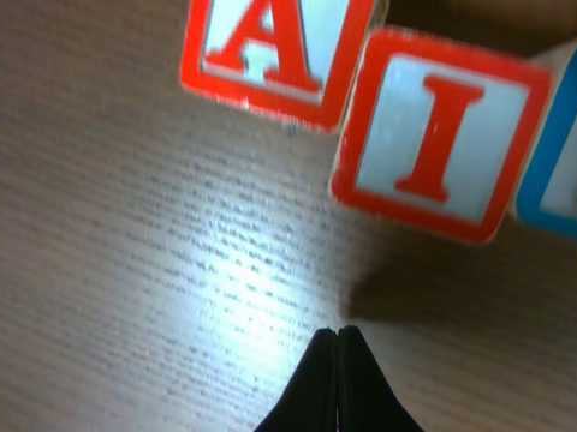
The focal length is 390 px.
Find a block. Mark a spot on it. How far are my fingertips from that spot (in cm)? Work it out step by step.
Where the fingertips would meet: pixel (330, 357), depth ~ 9.5 cm
Block: pixel (448, 102), depth ~ 6.2 cm
Forward = object depth - fingertip depth = 6.2 - 9.5 = -3.3 cm
Right of the fingertips ~ 1.9 cm
Down from the fingertips ~ -5.3 cm
Straight-line distance = sqrt(forward**2 + right**2 + down**2) = sqrt((-3.3)**2 + 1.9**2 + (-5.3)**2) = 6.5 cm
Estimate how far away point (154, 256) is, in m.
0.112
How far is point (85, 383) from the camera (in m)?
0.127
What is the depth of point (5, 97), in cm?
10.7
